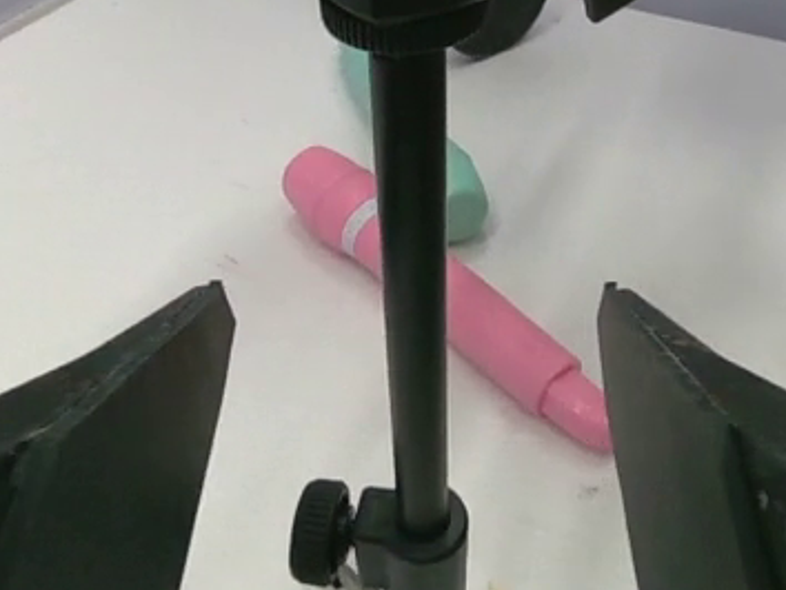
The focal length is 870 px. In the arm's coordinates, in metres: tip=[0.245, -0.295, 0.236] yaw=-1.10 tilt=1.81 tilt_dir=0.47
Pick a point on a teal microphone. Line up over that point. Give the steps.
Teal microphone: at (467, 202)
Where the gripper would land: below the picture
Offset right in the picture ≈ 0.012 m
Offset up in the picture ≈ 0.269 m
Picture right, in the arm's axes = (cos(yaw), sin(yaw)) = (cos(-1.10), sin(-1.10)) = (0.454, -0.891)
Picture up, in the arm's axes = (-sin(yaw), cos(yaw)) = (0.891, 0.454)
Move = offset right · picture right + offset up · picture up = 0.012 · (0.454, -0.891) + 0.269 · (0.891, 0.454) = (0.245, 0.111) m
Goal = tip + move = (0.245, -0.295) + (0.245, 0.111) = (0.490, -0.184) m
Distance to move = √(0.245² + 0.111²) = 0.269 m
Lined up already (within 0.02 m)? 0.269 ≥ 0.02, so no
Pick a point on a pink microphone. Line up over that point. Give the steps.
Pink microphone: at (327, 187)
Where the gripper would land: below the picture
Offset right in the picture ≈ -0.063 m
Offset up in the picture ≈ 0.275 m
Picture right, in the arm's axes = (cos(yaw), sin(yaw)) = (cos(-1.10), sin(-1.10)) = (0.454, -0.891)
Picture up, in the arm's axes = (-sin(yaw), cos(yaw)) = (0.891, 0.454)
Move = offset right · picture right + offset up · picture up = -0.063 · (0.454, -0.891) + 0.275 · (0.891, 0.454) = (0.216, 0.181) m
Goal = tip + move = (0.245, -0.295) + (0.216, 0.181) = (0.461, -0.114) m
Distance to move = √(0.216² + 0.181²) = 0.282 m
Lined up already (within 0.02 m)? 0.282 ≥ 0.02, so no
